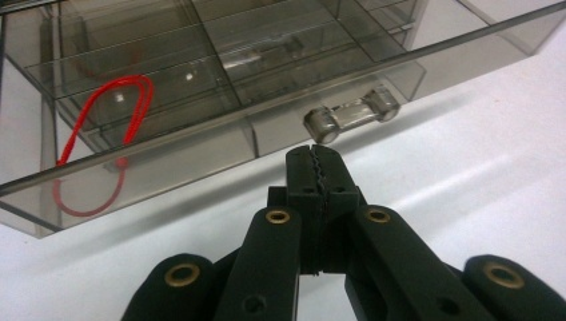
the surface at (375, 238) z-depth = 66 mm.
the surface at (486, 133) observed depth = 201 mm.
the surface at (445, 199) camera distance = 174 mm.
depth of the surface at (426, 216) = 169 mm.
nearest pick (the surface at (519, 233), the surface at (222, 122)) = The surface at (222, 122).
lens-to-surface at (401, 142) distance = 198 mm.
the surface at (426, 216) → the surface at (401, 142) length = 54 mm.
